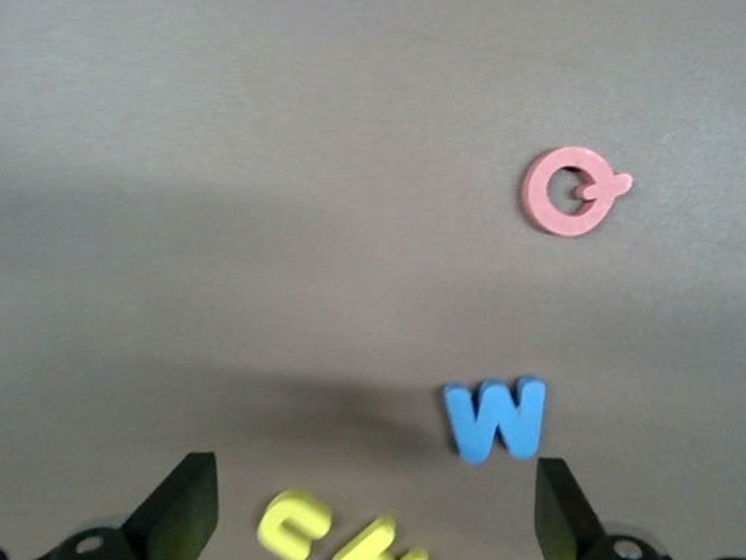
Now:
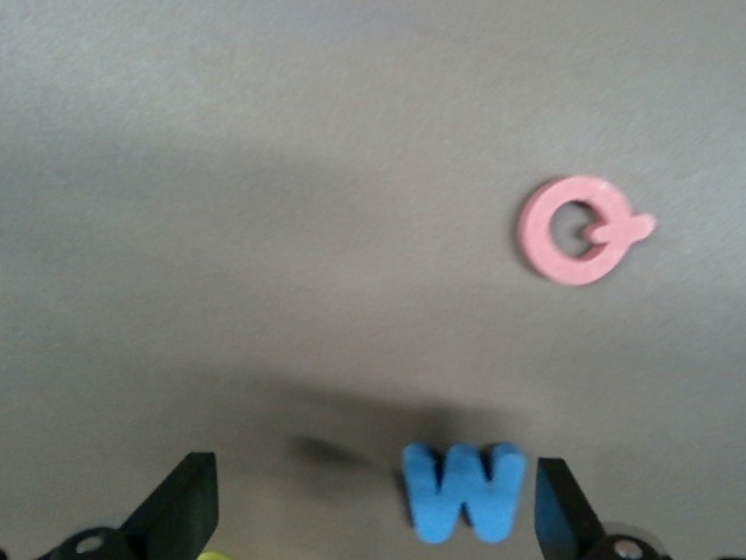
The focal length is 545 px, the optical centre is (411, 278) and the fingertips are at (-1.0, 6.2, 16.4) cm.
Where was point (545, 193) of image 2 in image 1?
[541, 163]
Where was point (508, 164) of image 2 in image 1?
[509, 142]
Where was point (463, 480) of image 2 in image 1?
[496, 408]
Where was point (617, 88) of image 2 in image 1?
[593, 72]
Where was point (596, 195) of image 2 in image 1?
[583, 161]
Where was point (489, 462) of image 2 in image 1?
[516, 391]
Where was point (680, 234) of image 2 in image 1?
[655, 187]
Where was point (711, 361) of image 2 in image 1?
[692, 291]
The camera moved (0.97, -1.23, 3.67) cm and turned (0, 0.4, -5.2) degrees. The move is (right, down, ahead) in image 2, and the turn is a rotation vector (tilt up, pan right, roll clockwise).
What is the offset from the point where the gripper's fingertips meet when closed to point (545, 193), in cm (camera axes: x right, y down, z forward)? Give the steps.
Match in image 1: (541, 163)
Lens distortion: small
Corrected for the turn = (541, 163) rotated by (0, -0.4, 5.2) degrees = (547, 175)
Shift in y = 175 - 193 = -18 px
Pixels from centre = 175 - 278 = -103 px
Depth = (focal length × move down - pixels from centre × move ahead) / shift = (545 × (-1.23) - (-103) × 3.67) / (-18) = (-670.35 - (-378.01)) / (-18) = -292.34 / (-18) = 16.2 cm
Right of the camera = (x - centre x) × depth / focal length = (545 - 411) × 16.2 / 545 = 4.0 cm
Down from the camera = (y - centre y) × depth / focal length = (193 - 278) × 16.2 / 545 = -2.5 cm
From the fingertips = (right, down, depth) - fingertips = (4.0, -2.5, 16.2) - (-1.0, 6.2, 16.4) = (5.0, -8.7, -0.2) cm
Would the fingertips close on that exact spot? no
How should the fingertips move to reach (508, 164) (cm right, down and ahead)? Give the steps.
Match in image 1: (509, 142)
Lens distortion: small
Corrected for the turn = (509, 142) rotated by (0, -0.4, 5.2) degrees = (517, 151)
Shift in y = 151 - 164 = -13 px
Pixels from centre = 151 - 278 = -127 px
Depth = (focal length × move down - pixels from centre × move ahead) / shift = (545 × (-1.23) - (-127) × 3.67) / (-13) = (-670.35 - (-466.09)) / (-13) = -204.26 / (-13) = 15.7 cm
Right of the camera = (x - centre x) × depth / focal length = (508 - 411) × 15.7 / 545 = 2.8 cm
Down from the camera = (y - centre y) × depth / focal length = (164 - 278) × 15.7 / 545 = -3.3 cm
From the fingertips = (right, down, depth) - fingertips = (2.8, -3.3, 15.7) - (-1.0, 6.2, 16.4) = (3.8, -9.5, -0.7) cm
Would the fingertips close on that exact spot? no
